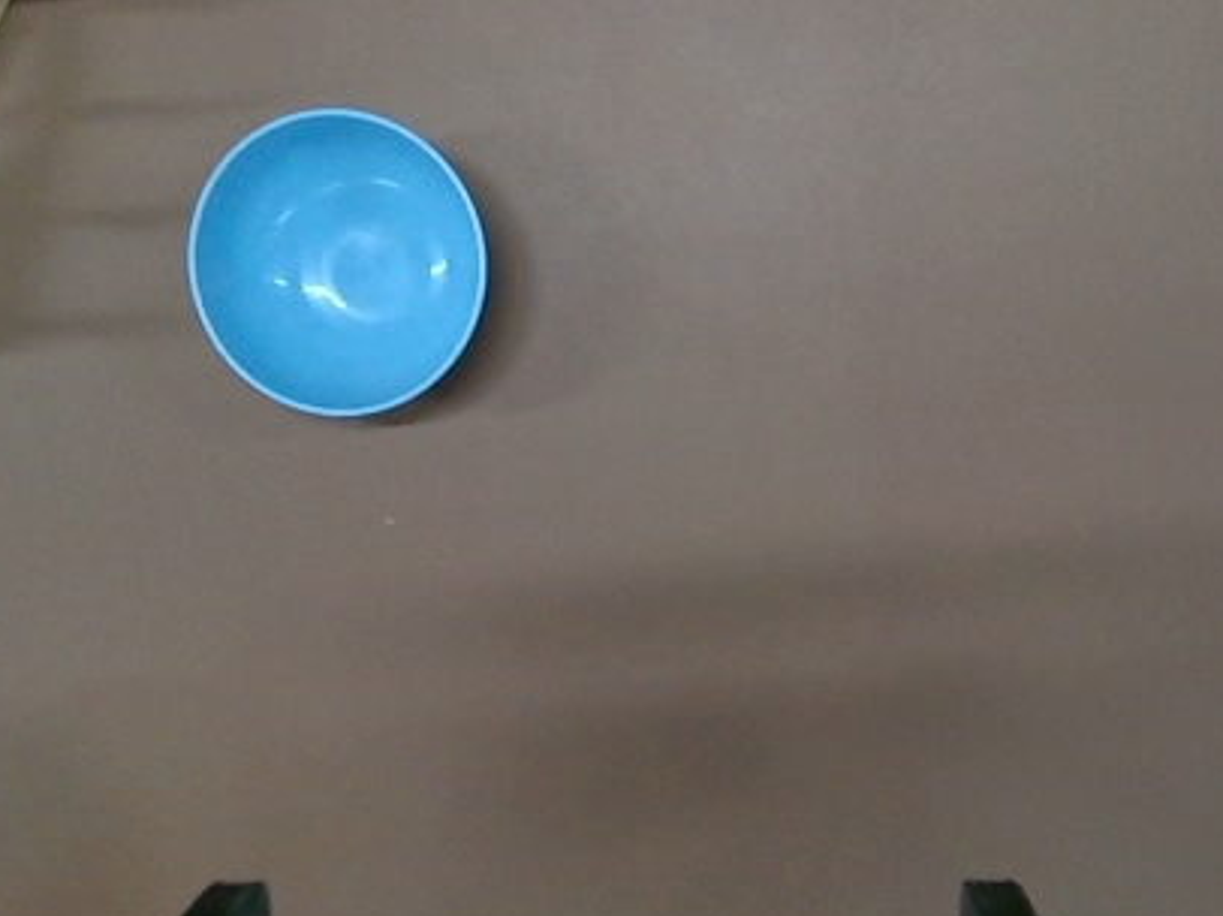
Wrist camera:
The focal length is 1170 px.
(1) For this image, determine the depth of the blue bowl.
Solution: Approximately 55 cm
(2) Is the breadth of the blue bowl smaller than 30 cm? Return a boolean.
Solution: True
